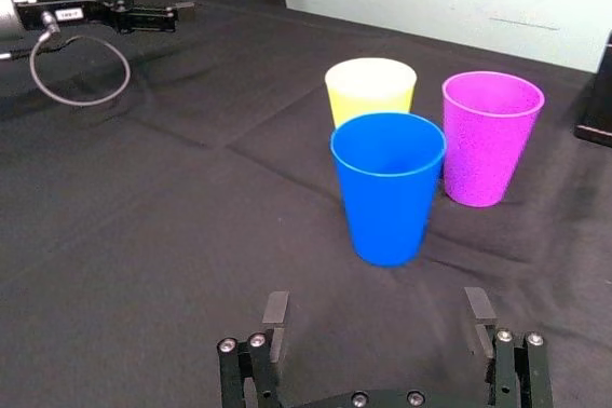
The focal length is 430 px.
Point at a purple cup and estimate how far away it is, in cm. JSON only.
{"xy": [486, 152], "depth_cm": 27.0}
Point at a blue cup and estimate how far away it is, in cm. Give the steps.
Pixel: (386, 152)
Edges: (381, 114), (413, 256)
Span in pixels = sqrt((413 - 381)**2 + (256 - 114)**2) = 146 px
Actual span ~ 9.1 cm
Distance from the camera = focal length * actual span / span in pixels = 430 * 9.1 / 146 = 26.8 cm
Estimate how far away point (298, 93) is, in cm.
46.2
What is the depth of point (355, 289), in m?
0.255
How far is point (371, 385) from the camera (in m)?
0.209
